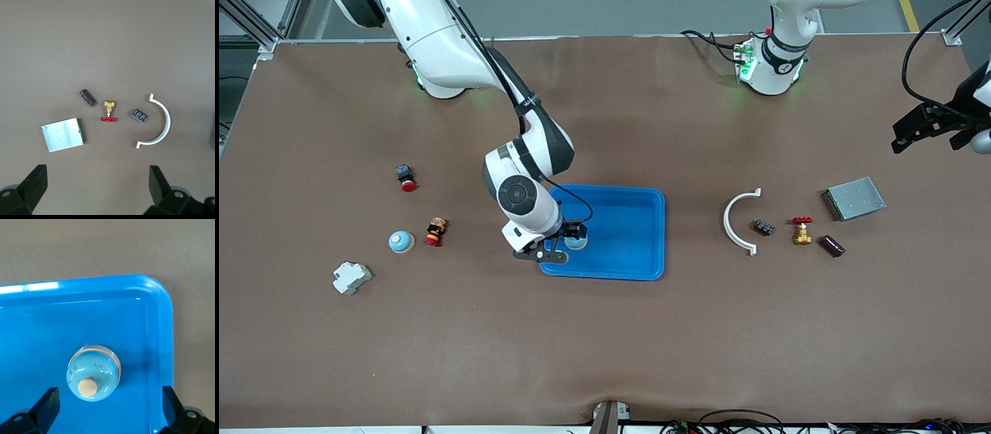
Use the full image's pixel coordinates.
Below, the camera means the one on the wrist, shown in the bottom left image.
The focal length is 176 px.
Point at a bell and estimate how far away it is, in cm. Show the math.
Position in the image: (95, 372)
Edge pixels: (89, 401), (98, 344)
Size in the image = sqrt((98 - 89)^2 + (401 - 344)^2) = 58 px
True size: about 6.4 cm
Distance from the camera = focal length * true size / size in the image = 176 * 6.4 / 58 = 19.4 cm
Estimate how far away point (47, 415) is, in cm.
12.4
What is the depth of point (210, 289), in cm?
19.2
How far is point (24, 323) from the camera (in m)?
0.214
